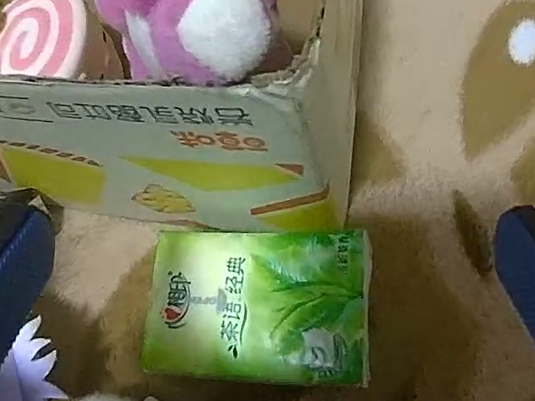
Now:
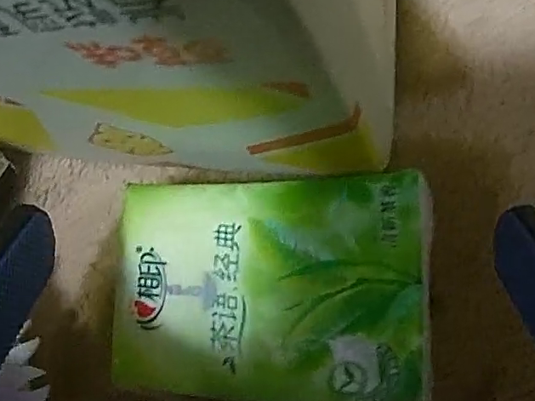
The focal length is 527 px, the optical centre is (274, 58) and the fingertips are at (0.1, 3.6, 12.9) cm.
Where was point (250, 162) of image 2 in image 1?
[247, 221]
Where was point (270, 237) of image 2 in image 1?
[265, 265]
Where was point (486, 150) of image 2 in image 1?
[410, 221]
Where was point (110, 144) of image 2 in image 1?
[149, 202]
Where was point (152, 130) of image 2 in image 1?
[189, 192]
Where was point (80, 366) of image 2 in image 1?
[100, 368]
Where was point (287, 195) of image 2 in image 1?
[277, 239]
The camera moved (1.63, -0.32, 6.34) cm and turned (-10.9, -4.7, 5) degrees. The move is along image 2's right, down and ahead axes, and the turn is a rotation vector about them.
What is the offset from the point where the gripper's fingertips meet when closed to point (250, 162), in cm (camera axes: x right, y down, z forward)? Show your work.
Same point in image 1: (247, 221)
Lens distortion: small
Without the rotation = (247, 221) rotated by (10.9, 4.7, -5) degrees = (300, 116)
Disparity in x = 300 - 250 = 50 px
Pixels from centre = 300 - 274 = 26 px
Depth = (focal length × move right - pixels from centre × move ahead) / disparity = (527 × 1.63 - 26 × 6.34) / 50 = (859.01 - 164.84) / 50 = 694.17 / 50 = 13.9 cm
Right of the camera = (x - centre x) × depth / focal length = (250 - 274) × 13.9 / 527 = -0.6 cm
Down from the camera = (y - centre y) × depth / focal length = (162 - 58) × 13.9 / 527 = 2.7 cm
Offset = (right, down, depth) - fingertips = (-0.6, 2.7, 13.9) - (0.1, 3.6, 12.9) = (-0.7, -0.9, 1.0) cm
Would the fingertips close on that exact spot? maybe
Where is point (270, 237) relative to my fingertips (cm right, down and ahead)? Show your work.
Same point in image 1: (265, 265)
Lens distortion: too large to triangulate
Depth ≈ 10.8 cm
Right of the camera = (x - centre x) × depth / focal length = (270 - 274) × 10.8 / 527 = -0.1 cm
Down from the camera = (y - centre y) × depth / focal length = (237 - 58) × 10.8 / 527 = 3.7 cm
Offset = (right, down, depth) - fingertips = (-0.1, 3.7, 10.8) - (0.1, 3.6, 12.9) = (-0.2, 0.1, -2.1) cm
Would the fingertips close on that exact spot? yes
